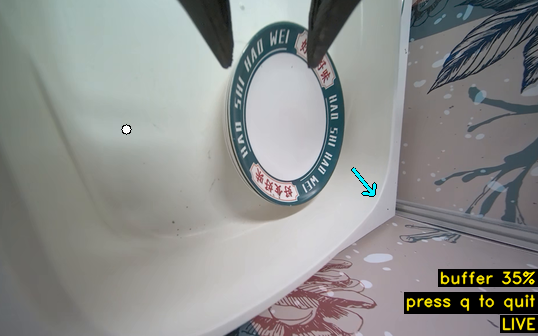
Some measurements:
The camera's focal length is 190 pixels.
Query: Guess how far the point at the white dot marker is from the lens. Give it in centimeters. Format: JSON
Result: {"result_cm": 14.5}
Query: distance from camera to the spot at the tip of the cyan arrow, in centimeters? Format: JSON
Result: {"result_cm": 24.9}
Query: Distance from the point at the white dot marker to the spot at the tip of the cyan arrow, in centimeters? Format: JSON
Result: {"result_cm": 26.8}
